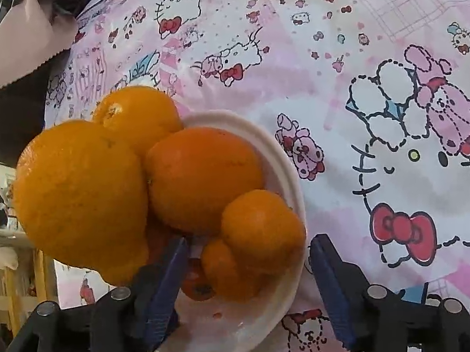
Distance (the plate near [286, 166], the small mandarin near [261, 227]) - 54mm
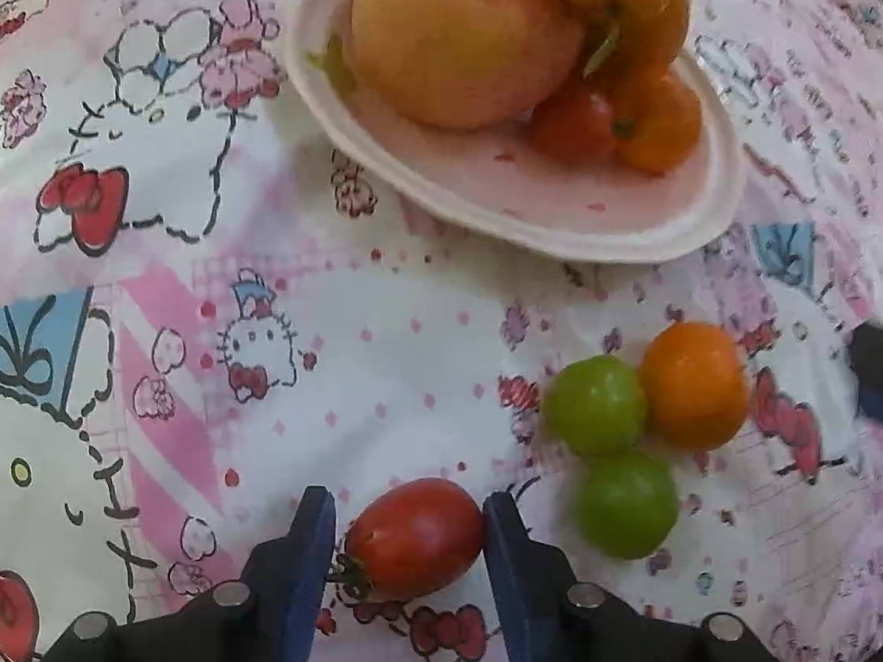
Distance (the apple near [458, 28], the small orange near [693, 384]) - 127mm
